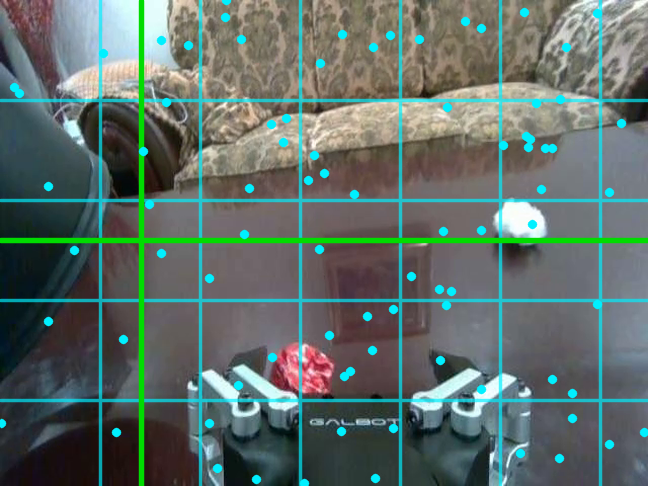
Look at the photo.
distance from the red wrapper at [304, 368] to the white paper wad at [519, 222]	0.356 m.
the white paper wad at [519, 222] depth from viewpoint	0.462 m.
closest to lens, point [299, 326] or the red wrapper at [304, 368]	The red wrapper at [304, 368].
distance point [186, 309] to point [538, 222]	0.500 m.
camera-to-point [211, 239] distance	0.611 m.
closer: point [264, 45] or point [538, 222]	Point [538, 222].
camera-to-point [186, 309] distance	0.460 m.
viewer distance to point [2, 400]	0.378 m.
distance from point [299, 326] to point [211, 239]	0.288 m.
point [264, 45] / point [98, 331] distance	1.435 m.
